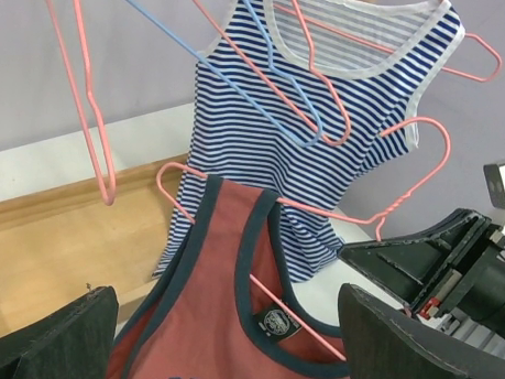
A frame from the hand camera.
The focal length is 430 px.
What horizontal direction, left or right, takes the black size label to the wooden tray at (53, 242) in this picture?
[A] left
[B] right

A

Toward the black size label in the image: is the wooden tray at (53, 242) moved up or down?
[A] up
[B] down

B

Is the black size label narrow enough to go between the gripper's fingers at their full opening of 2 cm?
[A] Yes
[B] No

B

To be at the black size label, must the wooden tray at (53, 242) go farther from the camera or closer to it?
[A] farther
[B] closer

B

